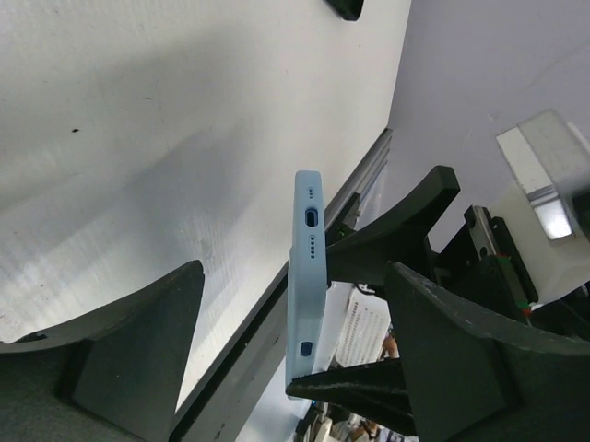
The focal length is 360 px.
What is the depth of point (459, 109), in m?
0.628
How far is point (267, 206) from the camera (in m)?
0.304
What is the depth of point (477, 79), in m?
0.588
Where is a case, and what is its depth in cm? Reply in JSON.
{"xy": [307, 267], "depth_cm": 14.6}
